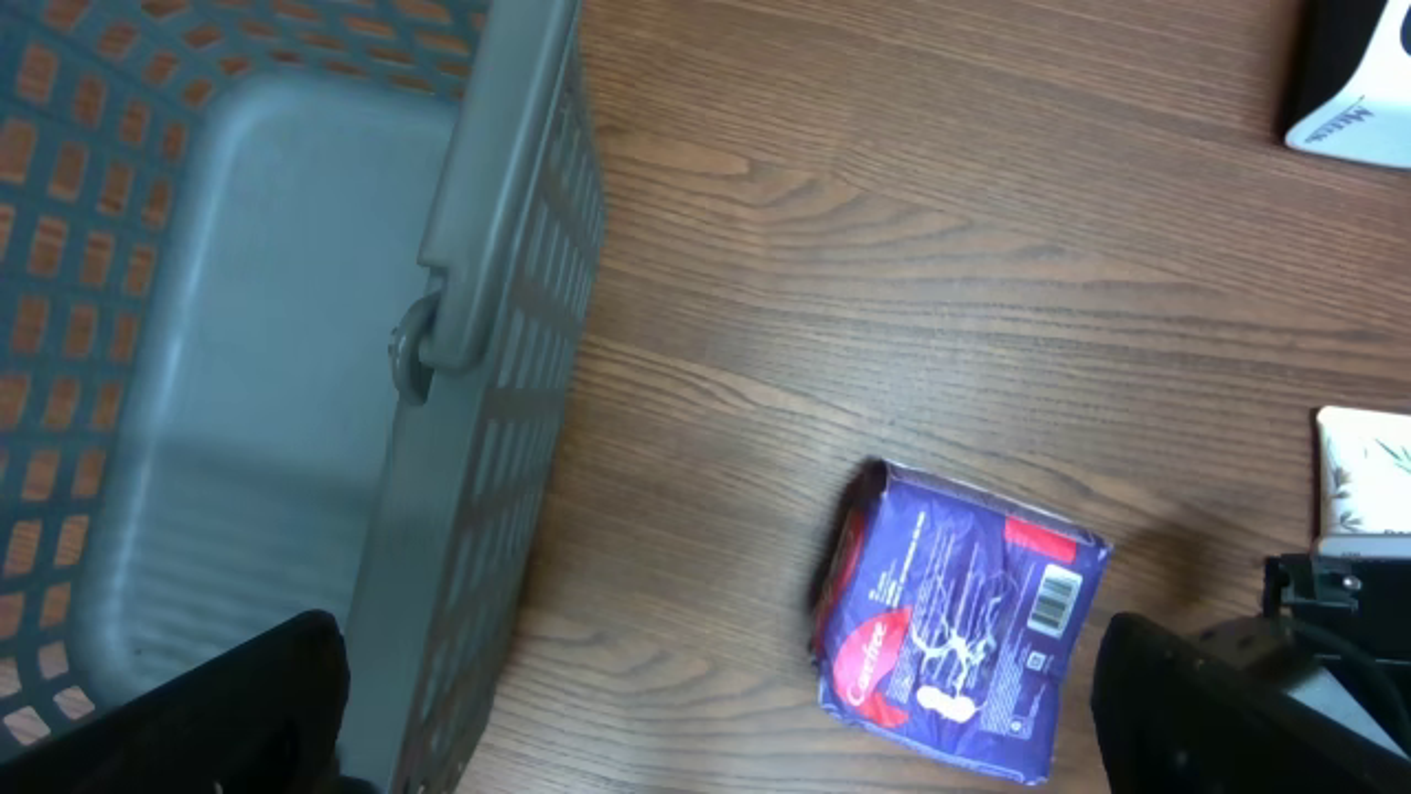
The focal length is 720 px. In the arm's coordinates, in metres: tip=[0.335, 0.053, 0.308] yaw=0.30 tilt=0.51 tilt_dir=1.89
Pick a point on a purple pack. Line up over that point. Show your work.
Purple pack: at (966, 574)
Spot straight below the gripper: (713, 487)
Error right in the image ≈ 0.125 m
Error up in the image ≈ -0.037 m
Image right, in the arm's axes = (cos(yaw), sin(yaw)) = (cos(0.30), sin(0.30)) = (0.955, 0.296)
Image up, in the arm's axes = (-sin(yaw), cos(yaw)) = (-0.296, 0.955)
Move = error right · image right + error up · image up = 0.125 · (0.955, 0.296) + (-0.037) · (-0.296, 0.955) = (0.130, 0.002) m
Goal = tip + move = (0.335, 0.053) + (0.130, 0.002) = (0.465, 0.055) m
Distance to move = √(0.130² + 0.002²) = 0.130 m
Lined up already (within 0.02 m)? 0.130 ≥ 0.02, so no
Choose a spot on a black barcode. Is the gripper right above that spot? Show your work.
Black barcode: at (1061, 585)
Spot straight below the gripper: (713, 487)
Error right in the image ≈ 0.171 m
Error up in the image ≈ -0.042 m
Image right, in the arm's axes = (cos(yaw), sin(yaw)) = (cos(0.30), sin(0.30)) = (0.955, 0.296)
Image up, in the arm's axes = (-sin(yaw), cos(yaw)) = (-0.296, 0.955)
Move = error right · image right + error up · image up = 0.171 · (0.955, 0.296) + (-0.042) · (-0.296, 0.955) = (0.176, 0.011) m
Goal = tip + move = (0.335, 0.053) + (0.176, 0.011) = (0.511, 0.064) m
Distance to move = √(0.176² + 0.011²) = 0.176 m
Lined up (within 0.02 m)? 0.176 ≥ 0.02, so no
